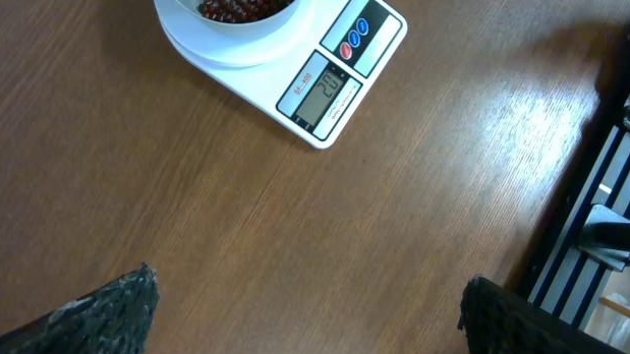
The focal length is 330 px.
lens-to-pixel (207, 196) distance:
31.3 centimeters
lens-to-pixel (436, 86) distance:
33.2 centimeters
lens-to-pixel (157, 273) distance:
30.6 centimeters
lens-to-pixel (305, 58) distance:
30.4 centimeters
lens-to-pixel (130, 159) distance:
31.2 centimeters
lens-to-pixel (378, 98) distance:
32.8 centimeters
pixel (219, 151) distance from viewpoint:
31.6 centimeters
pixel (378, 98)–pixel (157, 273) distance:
26.9 centimeters
